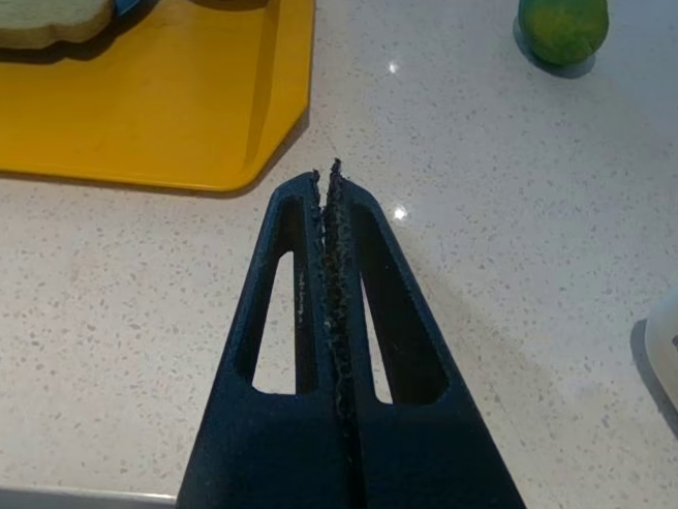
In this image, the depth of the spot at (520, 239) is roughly 45 cm.
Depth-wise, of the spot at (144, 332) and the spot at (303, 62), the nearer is the spot at (144, 332).
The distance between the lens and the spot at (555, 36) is 51 cm.
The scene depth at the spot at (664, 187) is 49 cm.
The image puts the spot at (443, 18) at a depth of 56 cm.
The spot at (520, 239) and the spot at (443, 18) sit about 22 cm from each other.
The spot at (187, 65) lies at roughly 49 cm from the camera.
